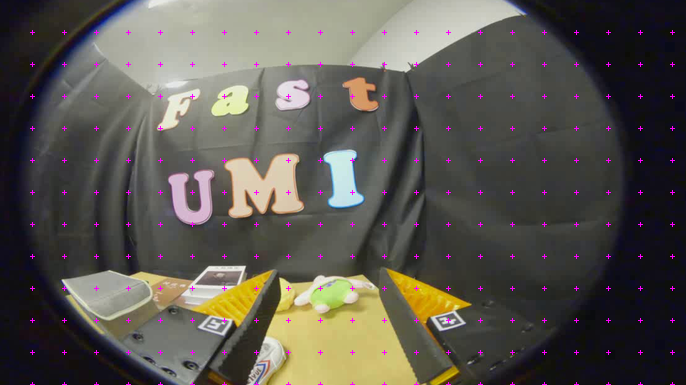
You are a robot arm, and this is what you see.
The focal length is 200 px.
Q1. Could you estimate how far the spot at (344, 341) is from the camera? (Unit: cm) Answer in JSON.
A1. {"result_cm": 36}

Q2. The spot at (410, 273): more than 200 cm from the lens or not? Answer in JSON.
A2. {"result": false}

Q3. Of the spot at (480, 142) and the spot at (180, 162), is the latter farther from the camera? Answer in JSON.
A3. {"result": true}

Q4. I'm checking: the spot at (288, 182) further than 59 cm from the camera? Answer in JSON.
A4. {"result": true}

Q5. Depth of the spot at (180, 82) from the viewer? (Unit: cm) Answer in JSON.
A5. {"result_cm": 92}

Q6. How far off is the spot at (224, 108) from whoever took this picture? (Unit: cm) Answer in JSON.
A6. {"result_cm": 97}

